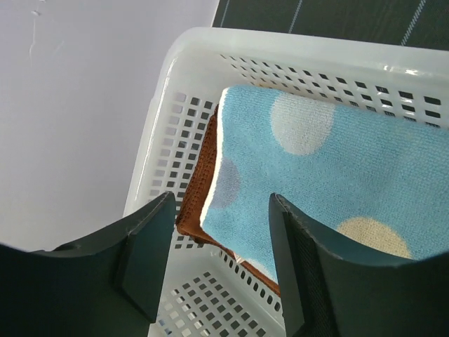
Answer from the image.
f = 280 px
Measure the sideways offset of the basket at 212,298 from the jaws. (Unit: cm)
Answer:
left 1.0 centimeters
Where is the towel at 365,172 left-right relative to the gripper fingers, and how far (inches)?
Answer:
right 3.2 inches
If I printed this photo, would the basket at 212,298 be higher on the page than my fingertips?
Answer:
no
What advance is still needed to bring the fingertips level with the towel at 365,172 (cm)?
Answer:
around 1.4 centimeters
